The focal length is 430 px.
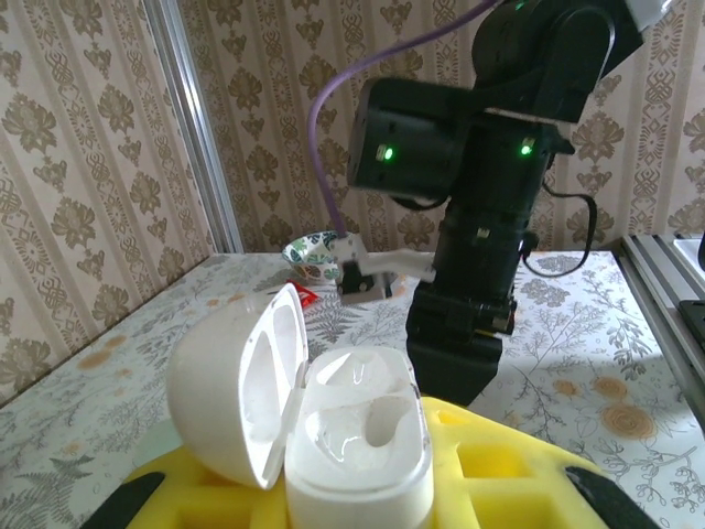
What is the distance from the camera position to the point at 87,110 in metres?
0.618

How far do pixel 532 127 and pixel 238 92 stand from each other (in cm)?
64.0

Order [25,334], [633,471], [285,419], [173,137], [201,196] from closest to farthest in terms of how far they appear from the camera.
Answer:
[285,419]
[633,471]
[25,334]
[173,137]
[201,196]

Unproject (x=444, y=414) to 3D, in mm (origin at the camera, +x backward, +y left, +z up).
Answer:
(-76, -16, -27)

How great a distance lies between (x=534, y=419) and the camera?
37.3cm

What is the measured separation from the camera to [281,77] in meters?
0.728

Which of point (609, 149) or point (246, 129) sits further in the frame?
point (246, 129)

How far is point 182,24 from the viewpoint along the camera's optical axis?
737mm

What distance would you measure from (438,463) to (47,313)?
657 millimetres

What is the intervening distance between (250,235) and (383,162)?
688 mm

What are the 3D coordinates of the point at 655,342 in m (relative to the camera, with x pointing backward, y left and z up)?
(-0.440, -0.310, -0.080)

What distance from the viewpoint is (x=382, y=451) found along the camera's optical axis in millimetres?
58

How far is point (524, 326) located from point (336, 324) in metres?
0.230

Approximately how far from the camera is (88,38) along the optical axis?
618 mm

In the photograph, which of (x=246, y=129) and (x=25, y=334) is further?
(x=246, y=129)

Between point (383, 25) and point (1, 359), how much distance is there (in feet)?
2.241

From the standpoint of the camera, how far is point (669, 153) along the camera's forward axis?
0.606m

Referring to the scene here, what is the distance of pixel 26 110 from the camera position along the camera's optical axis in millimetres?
540

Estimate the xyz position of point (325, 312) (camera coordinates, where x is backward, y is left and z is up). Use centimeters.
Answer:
(-59.1, 4.2, -6.5)

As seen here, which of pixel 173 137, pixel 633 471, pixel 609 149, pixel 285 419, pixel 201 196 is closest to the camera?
pixel 285 419

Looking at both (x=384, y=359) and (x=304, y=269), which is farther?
(x=304, y=269)

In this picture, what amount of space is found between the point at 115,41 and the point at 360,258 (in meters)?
0.619

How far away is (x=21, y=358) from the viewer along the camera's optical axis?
0.532m
